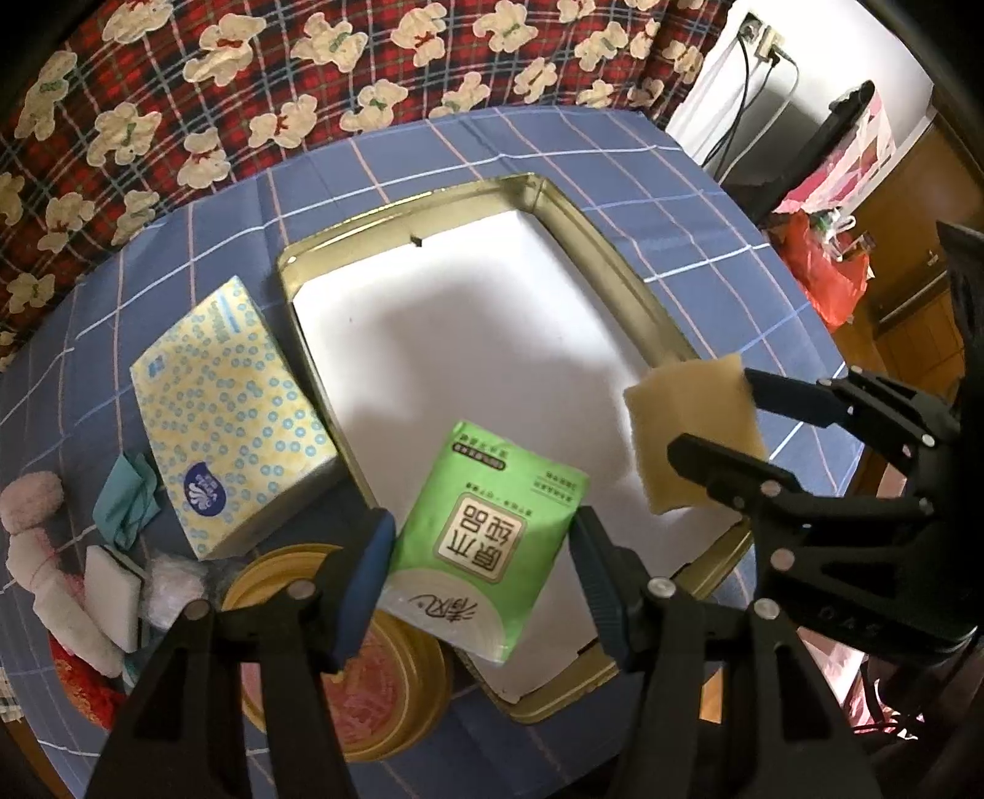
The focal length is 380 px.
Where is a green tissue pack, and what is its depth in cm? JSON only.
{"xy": [486, 525], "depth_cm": 10.8}
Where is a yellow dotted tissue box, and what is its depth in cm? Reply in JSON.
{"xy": [240, 445], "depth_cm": 14.5}
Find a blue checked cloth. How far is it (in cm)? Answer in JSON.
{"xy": [692, 228], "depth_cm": 31.5}
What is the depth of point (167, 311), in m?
0.214
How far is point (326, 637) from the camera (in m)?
0.065
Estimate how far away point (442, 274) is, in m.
0.238
